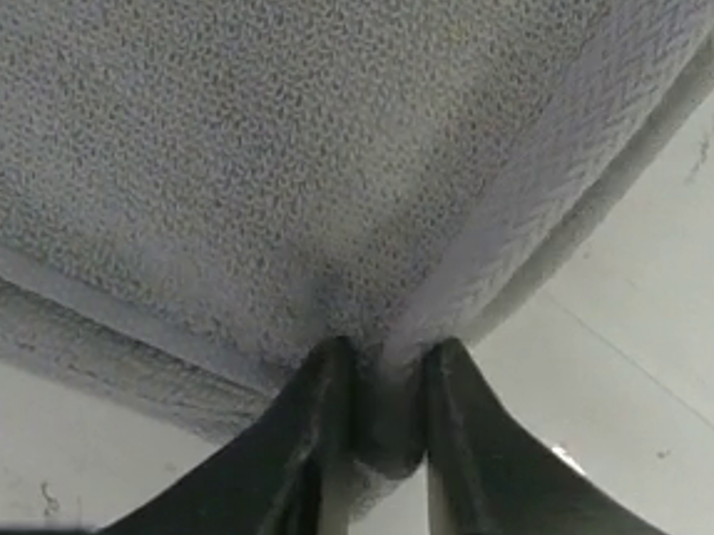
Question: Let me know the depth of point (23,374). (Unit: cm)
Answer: 15.8 cm

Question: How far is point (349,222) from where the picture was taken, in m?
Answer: 0.143 m

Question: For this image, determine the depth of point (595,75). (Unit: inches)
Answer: 5.2 in

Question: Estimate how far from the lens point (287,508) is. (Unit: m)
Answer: 0.087 m

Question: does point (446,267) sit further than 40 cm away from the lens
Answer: no

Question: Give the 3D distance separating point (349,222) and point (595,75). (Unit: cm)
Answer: 4.1 cm

